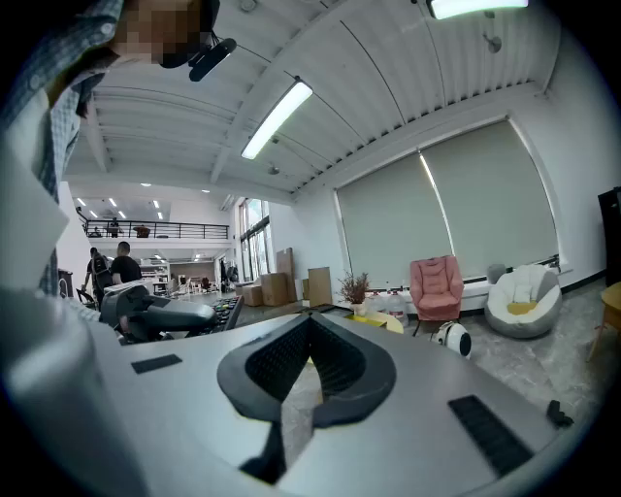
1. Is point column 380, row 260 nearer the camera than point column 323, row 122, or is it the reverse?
point column 323, row 122
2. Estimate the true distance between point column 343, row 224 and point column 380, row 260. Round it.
0.9 m
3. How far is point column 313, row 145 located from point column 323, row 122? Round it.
0.5 m
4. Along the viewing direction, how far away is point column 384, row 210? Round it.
2.2 m
